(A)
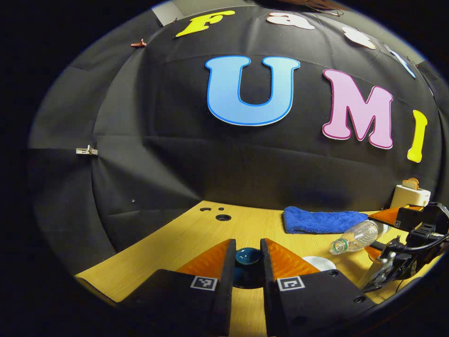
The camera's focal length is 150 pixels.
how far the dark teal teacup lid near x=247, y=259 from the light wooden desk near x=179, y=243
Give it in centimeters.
Approximately 27.5 centimeters.
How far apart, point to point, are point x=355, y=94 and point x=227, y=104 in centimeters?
approx 47.8 centimeters
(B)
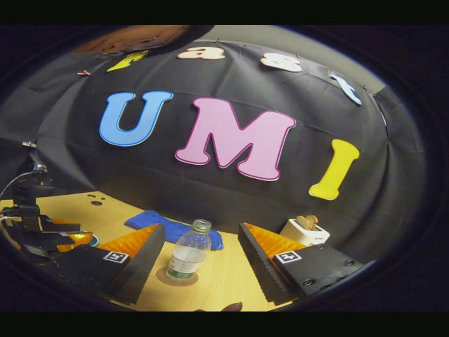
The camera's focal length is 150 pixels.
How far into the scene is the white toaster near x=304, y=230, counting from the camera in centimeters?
55.1 centimeters.
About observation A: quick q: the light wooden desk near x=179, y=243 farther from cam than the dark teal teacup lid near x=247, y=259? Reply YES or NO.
YES
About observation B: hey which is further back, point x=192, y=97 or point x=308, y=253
Looks like point x=192, y=97.
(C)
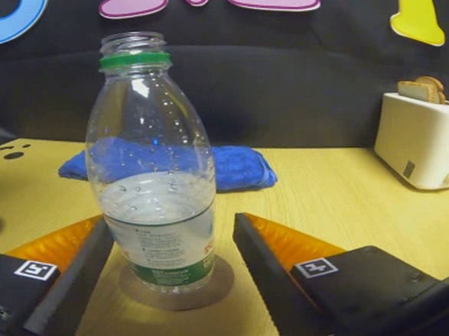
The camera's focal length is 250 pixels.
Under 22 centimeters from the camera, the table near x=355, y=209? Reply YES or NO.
NO
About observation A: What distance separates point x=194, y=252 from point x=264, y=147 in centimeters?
Just about 40.9 centimeters.
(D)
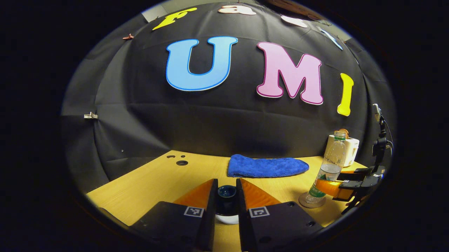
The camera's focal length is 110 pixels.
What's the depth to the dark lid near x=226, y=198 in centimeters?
About 10.7 centimeters from the camera.
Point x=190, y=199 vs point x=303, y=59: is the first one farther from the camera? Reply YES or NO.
NO
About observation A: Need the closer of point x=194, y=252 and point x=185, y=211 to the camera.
It's point x=194, y=252.
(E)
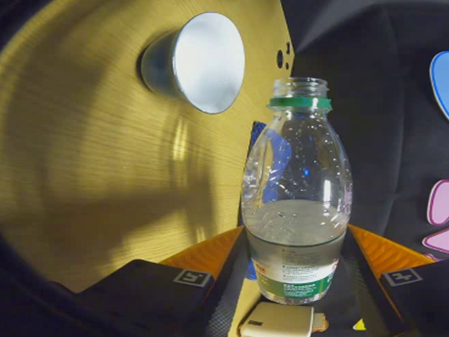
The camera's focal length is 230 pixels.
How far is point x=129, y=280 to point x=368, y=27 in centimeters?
72.1 centimeters
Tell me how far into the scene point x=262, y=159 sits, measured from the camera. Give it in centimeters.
Roughly 11.1 centimeters from the viewpoint.
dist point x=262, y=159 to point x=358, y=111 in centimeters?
That's roughly 54.2 centimeters.
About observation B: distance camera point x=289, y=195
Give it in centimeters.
Roughly 63.2 centimeters from the viewpoint.
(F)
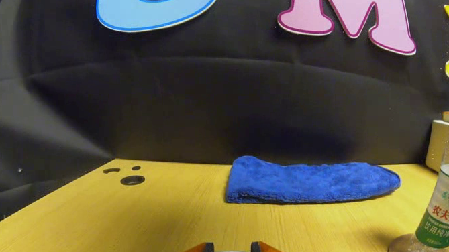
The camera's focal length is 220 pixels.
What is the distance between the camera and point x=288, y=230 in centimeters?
Roughly 24.8 centimeters from the viewpoint.
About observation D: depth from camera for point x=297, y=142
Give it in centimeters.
Approximately 47.2 centimeters.
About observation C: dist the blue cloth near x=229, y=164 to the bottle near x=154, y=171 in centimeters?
About 28.9 centimeters apart.
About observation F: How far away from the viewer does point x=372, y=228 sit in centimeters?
That's 21.9 centimeters.
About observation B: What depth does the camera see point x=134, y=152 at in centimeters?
Its depth is about 60.3 centimeters.
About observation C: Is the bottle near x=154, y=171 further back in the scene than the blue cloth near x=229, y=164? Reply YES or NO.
NO
